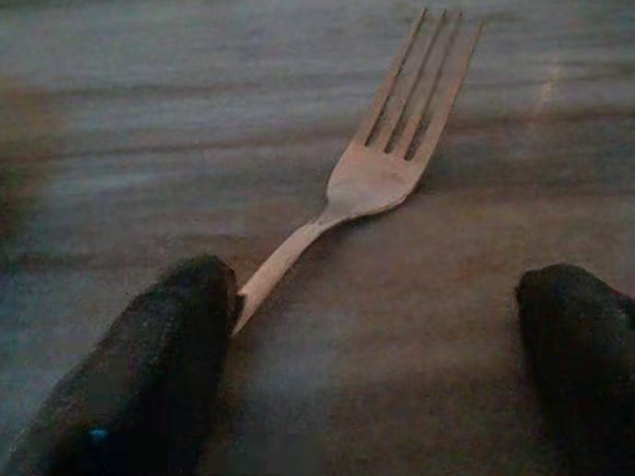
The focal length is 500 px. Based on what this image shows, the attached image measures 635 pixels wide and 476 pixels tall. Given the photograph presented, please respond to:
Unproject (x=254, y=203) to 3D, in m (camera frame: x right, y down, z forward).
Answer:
(-0.015, -0.008, 0.124)

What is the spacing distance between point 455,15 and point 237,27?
78mm

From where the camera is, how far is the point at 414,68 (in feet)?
0.510

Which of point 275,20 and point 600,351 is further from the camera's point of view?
point 275,20

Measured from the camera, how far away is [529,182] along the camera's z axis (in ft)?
0.411

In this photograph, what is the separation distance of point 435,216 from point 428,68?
59 mm

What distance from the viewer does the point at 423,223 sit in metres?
0.119

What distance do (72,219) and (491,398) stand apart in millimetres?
107

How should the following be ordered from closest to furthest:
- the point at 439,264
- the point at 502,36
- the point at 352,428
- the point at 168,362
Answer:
the point at 168,362, the point at 352,428, the point at 439,264, the point at 502,36

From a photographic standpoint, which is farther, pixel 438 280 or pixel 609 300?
pixel 438 280

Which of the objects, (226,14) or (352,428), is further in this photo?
(226,14)

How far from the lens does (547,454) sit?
8.2 cm

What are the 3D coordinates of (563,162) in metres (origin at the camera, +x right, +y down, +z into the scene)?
(0.064, -0.020, 0.129)

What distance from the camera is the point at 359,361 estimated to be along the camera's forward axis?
0.316ft

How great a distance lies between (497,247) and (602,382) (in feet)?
0.159

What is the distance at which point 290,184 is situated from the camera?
0.421ft

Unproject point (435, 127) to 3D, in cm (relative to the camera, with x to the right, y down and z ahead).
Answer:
(3.3, -3.1, 13.9)

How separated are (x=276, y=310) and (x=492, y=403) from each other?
0.045 m

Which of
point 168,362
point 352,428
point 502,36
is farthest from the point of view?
point 502,36

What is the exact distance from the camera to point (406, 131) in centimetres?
13.8

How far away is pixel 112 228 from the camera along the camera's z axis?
125 mm

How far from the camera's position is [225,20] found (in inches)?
7.47

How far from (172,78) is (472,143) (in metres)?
0.098
